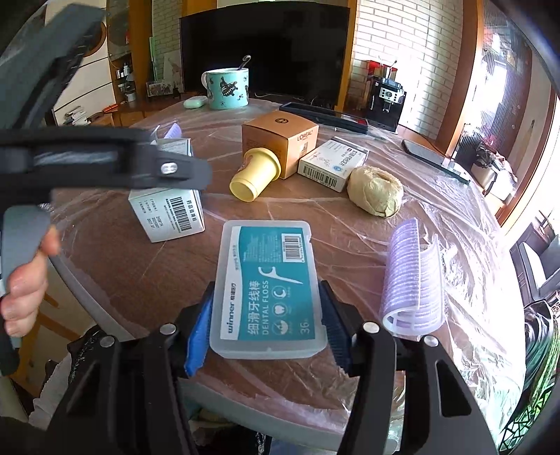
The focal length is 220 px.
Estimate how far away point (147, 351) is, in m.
0.059
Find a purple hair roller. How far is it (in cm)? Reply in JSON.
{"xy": [413, 280], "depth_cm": 9.5}
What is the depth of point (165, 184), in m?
0.089
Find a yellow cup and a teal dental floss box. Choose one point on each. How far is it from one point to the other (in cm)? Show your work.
Yellow cup: pixel (256, 175), depth: about 16.7 cm
Teal dental floss box: pixel (270, 280), depth: about 10.5 cm
Difference across the image: about 7.1 cm
Depth difference = 16.7 - 10.5 = 6.2 cm
Distance = sqrt(difference across the image^2 + depth difference^2) = sqrt(7.1^2 + 6.2^2) = 9.4 cm
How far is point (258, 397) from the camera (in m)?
0.088
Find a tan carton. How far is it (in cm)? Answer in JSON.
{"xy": [280, 140], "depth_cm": 17.6}
